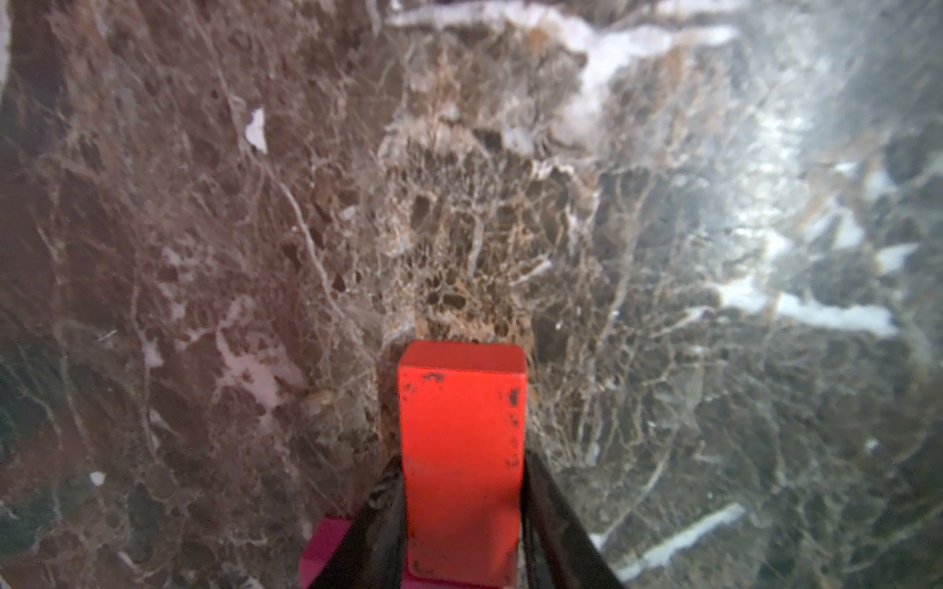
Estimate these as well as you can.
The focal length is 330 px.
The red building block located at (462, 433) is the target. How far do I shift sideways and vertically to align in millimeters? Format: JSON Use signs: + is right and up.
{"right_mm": 0, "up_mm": 24}

